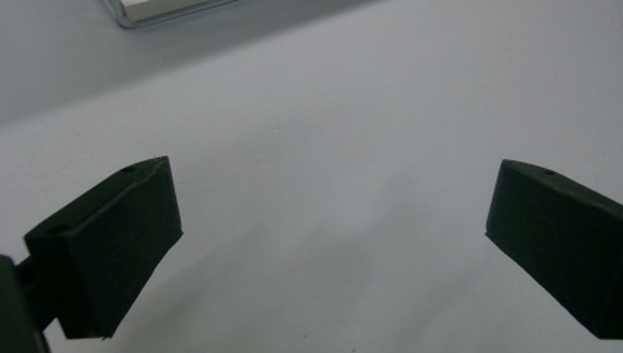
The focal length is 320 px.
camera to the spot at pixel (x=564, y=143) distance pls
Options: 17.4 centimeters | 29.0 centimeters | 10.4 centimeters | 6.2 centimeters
17.4 centimeters
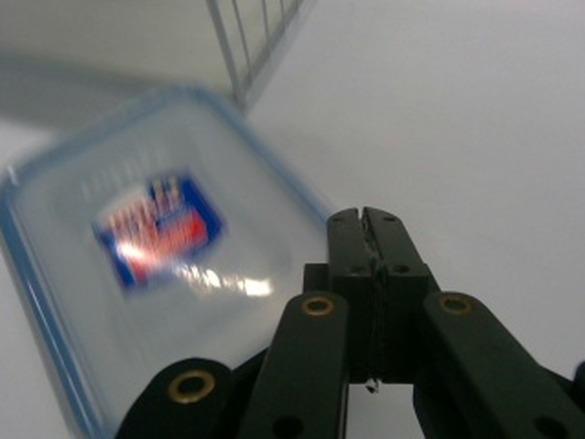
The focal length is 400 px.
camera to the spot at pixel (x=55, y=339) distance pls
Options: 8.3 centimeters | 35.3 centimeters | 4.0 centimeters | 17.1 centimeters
17.1 centimeters
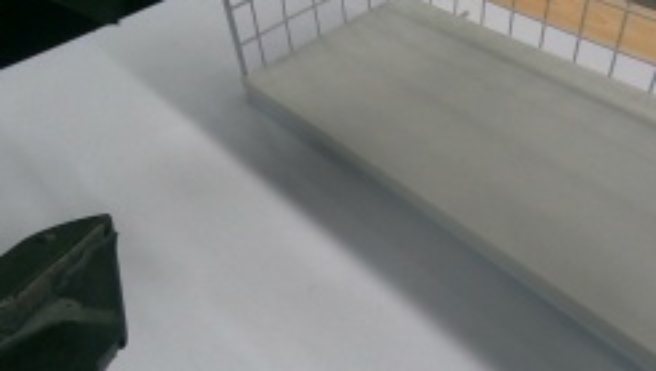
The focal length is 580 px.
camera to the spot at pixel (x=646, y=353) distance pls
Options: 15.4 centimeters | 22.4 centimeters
22.4 centimeters
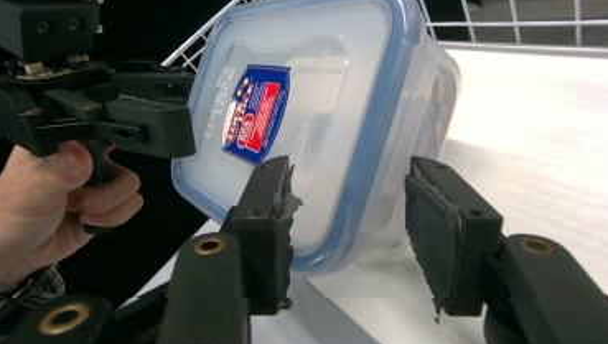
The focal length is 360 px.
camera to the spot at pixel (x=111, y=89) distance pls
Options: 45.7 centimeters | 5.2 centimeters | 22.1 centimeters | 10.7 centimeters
22.1 centimeters
